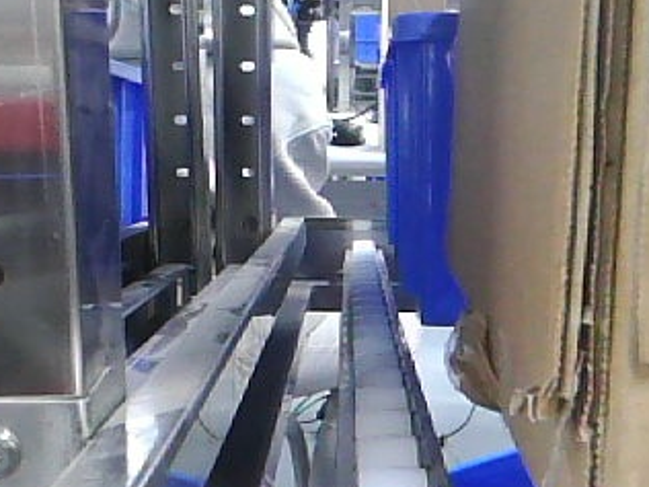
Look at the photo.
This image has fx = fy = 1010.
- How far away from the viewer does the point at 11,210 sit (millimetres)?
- 257 millimeters
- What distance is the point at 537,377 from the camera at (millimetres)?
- 256 millimeters
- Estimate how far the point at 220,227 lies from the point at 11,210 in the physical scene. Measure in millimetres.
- 633 millimeters
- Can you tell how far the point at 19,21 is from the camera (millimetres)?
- 243 millimeters
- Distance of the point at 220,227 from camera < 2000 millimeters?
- Yes
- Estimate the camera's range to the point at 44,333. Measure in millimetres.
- 263 millimeters
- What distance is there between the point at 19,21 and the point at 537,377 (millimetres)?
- 154 millimeters
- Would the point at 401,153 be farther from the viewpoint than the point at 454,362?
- Yes
